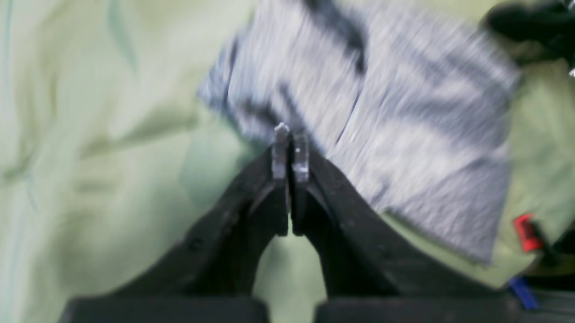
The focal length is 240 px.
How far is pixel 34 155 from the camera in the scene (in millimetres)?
164

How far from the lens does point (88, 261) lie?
0.159m

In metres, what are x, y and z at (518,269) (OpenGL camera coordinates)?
(0.218, -0.102, -0.232)

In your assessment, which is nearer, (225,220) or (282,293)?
(225,220)

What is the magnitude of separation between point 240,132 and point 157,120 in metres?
0.062

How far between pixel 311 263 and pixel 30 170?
0.206 metres

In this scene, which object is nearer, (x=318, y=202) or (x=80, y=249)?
(x=318, y=202)

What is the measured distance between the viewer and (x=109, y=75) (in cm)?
18.3

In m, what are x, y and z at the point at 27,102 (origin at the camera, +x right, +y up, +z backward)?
(-0.188, 0.044, -0.169)

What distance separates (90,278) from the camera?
6.22 inches

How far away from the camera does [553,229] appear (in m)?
0.255

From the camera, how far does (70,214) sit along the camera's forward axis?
16.2 cm

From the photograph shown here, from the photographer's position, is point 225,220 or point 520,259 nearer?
point 225,220

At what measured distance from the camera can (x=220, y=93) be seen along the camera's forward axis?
0.640ft

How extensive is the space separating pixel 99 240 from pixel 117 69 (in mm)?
126

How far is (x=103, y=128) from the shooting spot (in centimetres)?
17.6

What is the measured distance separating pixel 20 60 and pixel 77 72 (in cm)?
4.0
